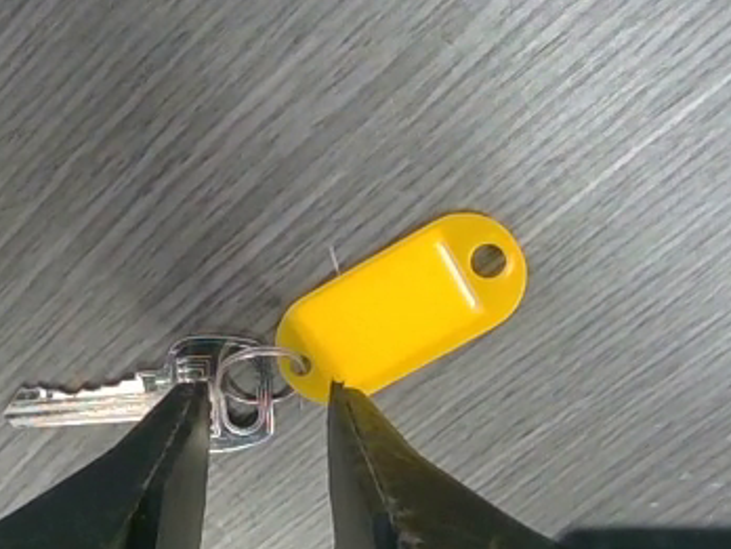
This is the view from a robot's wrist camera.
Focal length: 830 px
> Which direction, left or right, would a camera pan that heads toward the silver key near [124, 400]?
left
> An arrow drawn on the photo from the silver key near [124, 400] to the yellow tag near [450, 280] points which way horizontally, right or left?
right
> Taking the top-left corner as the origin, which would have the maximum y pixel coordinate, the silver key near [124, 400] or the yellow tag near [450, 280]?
the silver key
